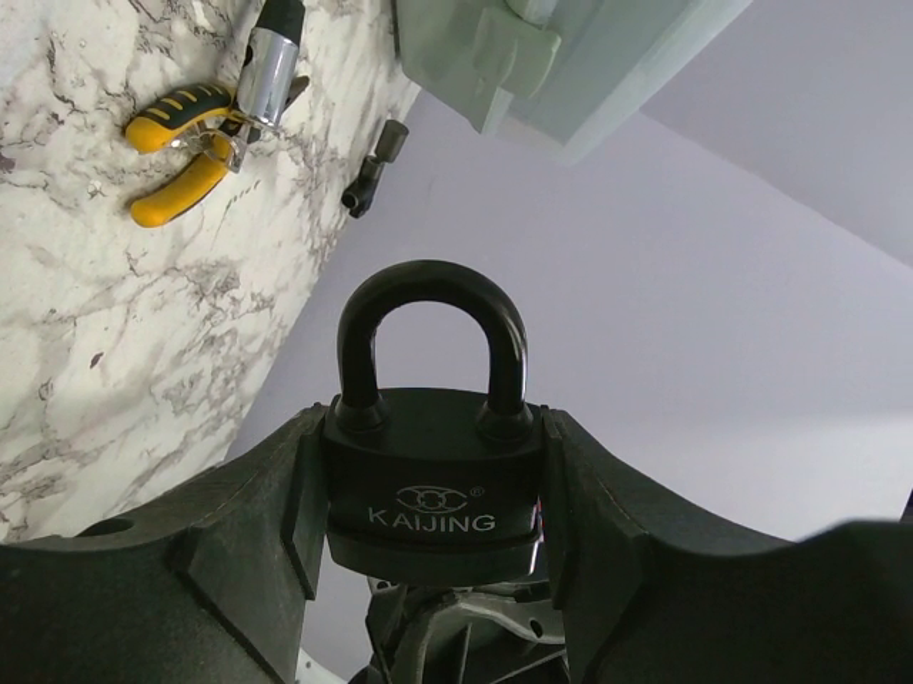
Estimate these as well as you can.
Prompt: How wide is the black padlock at (432, 469), so I know how far to open the claw?
A. 3.3 centimetres
B. 7.9 centimetres
C. 2.1 centimetres
D. 5.1 centimetres
Response: D.

Prompt: What's the 3D distance the silver cylinder at (271, 57) to the black padlock at (432, 469)?
A. 39.6 centimetres
B. 11.9 centimetres
C. 21.7 centimetres
Response: C.

Prompt: Give me the longest visible dimension of the silver cylinder at (271, 57).
A. 14.2 centimetres
B. 4.1 centimetres
C. 7.6 centimetres
Response: B.

Prompt: Which has the larger distance to the camera, the black padlock at (432, 469) or the silver cylinder at (271, 57)?
A. the silver cylinder
B. the black padlock
Response: A.

